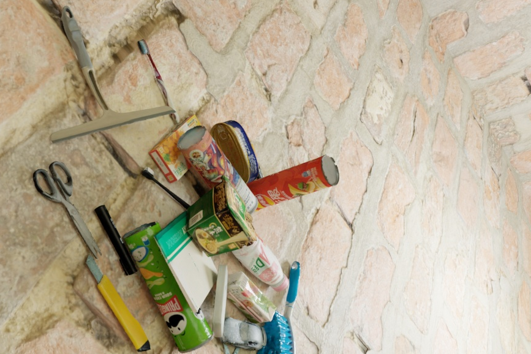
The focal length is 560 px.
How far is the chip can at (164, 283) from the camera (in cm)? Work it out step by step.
Opposite edges: (139, 226), (198, 347)
Actual size parallel to the image plane ≈ 24.1 cm
Apparent size = √((198 − 139)² + (347 − 226)²) = 135 px
Depth = focal length × actual size ÷ apparent size = 560 × 24.1 ÷ 135 = 100.0 cm
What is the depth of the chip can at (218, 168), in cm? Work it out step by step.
Opposite edges: (188, 129), (249, 213)
Actual size parallel to the image plane ≈ 21.3 cm
Apparent size = √((249 − 188)² + (213 − 129)²) = 104 px
Depth = focal length × actual size ÷ apparent size = 560 × 21.3 ÷ 104 = 114.7 cm
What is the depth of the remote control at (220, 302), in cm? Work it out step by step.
Opposite edges: (223, 264), (217, 338)
Actual size parallel to the image plane ≈ 14.1 cm
Apparent size = √((223 − 217)² + (338 − 264)²) = 74 px
Depth = focal length × actual size ÷ apparent size = 560 × 14.1 ÷ 74 = 106.7 cm
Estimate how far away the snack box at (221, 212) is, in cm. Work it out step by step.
Opposite edges: (212, 187), (251, 244)
Actual size parallel to the image plane ≈ 13.4 cm
Apparent size = √((251 − 212)² + (244 − 187)²) = 69 px
Depth = focal length × actual size ÷ apparent size = 560 × 13.4 ÷ 69 = 108.8 cm
